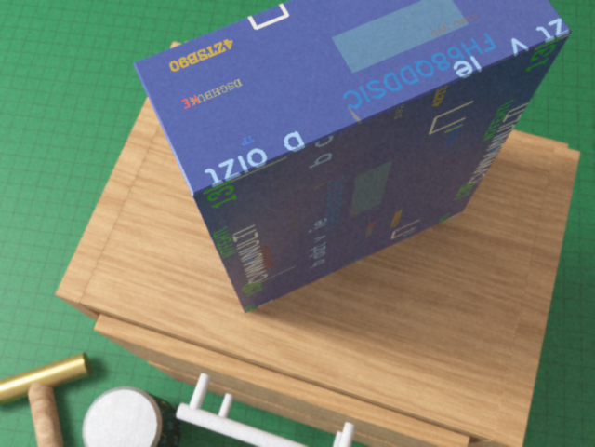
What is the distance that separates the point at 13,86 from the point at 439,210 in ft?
2.207

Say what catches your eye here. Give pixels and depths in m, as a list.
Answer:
- box (343, 124): 0.239 m

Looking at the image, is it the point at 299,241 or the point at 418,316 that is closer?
the point at 299,241

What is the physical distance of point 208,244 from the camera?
432mm

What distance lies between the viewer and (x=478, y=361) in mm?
402

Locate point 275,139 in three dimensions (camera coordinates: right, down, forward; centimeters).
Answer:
(-0.8, -3.1, 23.8)

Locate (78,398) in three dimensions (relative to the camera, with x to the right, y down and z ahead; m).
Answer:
(-0.243, 0.194, 0.714)

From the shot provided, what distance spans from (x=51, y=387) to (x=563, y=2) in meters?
0.820

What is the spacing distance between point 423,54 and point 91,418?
492 millimetres

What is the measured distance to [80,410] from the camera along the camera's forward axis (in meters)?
0.709

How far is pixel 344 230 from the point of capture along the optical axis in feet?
1.153

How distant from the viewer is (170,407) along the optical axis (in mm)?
676

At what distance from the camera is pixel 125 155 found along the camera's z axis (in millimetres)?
456

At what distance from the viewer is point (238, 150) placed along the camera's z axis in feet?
0.776

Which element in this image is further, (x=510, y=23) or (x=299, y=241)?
(x=299, y=241)

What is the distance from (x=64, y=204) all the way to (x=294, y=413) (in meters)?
0.412

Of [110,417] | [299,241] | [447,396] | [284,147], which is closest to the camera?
[284,147]

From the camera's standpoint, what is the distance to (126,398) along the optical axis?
1.987 feet
